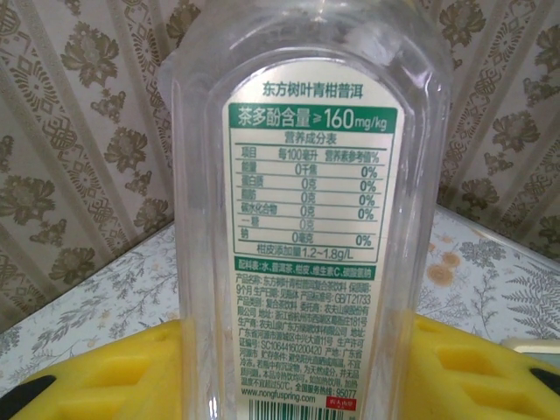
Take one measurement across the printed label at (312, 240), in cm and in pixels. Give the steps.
True size ≈ 3.5 cm
Endpoints: (227, 240), (386, 240)
Apparent size = 386 − 227 = 159 px
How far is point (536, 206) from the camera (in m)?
0.589
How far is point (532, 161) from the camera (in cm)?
55.4
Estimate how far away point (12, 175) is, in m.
0.398
